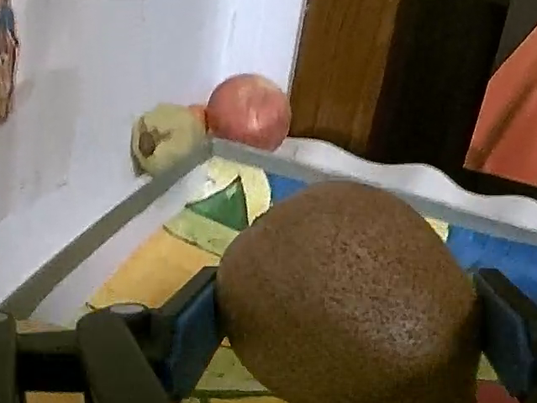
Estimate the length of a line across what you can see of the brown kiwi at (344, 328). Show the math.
Actual size ≈ 5.0 cm
Edges: (271, 391), (444, 245)
Size in the image = √((444 - 271)² + (391 - 245)²) = 226 px
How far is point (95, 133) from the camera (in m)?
0.369
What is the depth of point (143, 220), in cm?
35.0
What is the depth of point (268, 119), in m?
0.469
